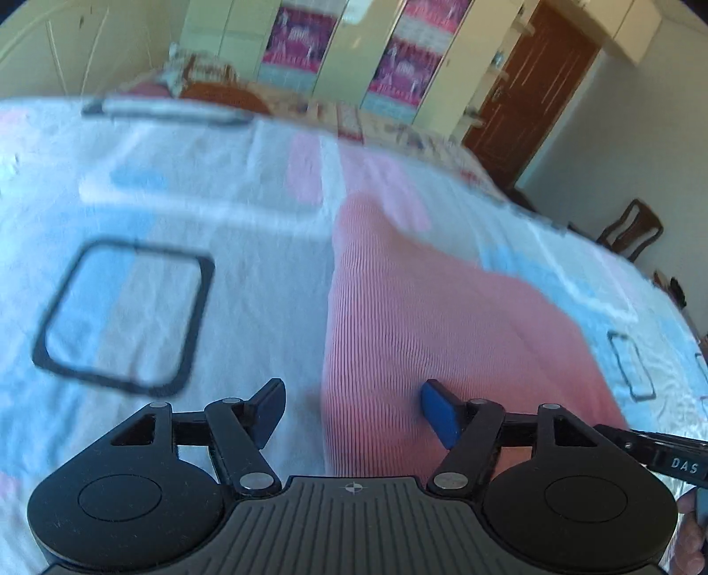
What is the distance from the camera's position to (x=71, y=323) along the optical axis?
14.1 cm

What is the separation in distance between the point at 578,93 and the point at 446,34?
177.4 centimetres

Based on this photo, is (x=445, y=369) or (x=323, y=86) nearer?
(x=445, y=369)

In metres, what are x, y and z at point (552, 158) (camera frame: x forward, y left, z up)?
(2.734, -2.027, 1.532)

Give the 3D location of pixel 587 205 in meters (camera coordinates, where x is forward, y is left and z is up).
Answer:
(2.333, -2.066, 0.903)

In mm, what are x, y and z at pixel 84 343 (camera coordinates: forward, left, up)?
(139, 152, -21)

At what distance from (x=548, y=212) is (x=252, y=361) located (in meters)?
3.409

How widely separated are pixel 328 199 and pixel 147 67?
1.764 metres

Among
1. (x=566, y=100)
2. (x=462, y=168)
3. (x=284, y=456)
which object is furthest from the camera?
(x=566, y=100)

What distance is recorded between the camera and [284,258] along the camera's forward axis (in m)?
0.233

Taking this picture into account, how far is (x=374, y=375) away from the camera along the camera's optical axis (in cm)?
14.8

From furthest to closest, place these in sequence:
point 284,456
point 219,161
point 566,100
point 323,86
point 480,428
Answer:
1. point 566,100
2. point 323,86
3. point 219,161
4. point 284,456
5. point 480,428

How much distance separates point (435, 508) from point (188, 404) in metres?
0.138

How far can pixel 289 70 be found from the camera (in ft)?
5.764

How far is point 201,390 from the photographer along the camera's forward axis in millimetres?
155

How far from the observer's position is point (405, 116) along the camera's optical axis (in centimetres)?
212.0

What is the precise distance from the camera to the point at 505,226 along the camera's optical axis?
0.412 m

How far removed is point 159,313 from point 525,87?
340.7cm

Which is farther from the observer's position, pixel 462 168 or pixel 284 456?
pixel 462 168

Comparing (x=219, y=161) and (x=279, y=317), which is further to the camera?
(x=219, y=161)

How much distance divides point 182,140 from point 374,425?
0.336 meters

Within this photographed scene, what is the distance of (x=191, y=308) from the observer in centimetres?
18.1

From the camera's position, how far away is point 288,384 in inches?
6.89
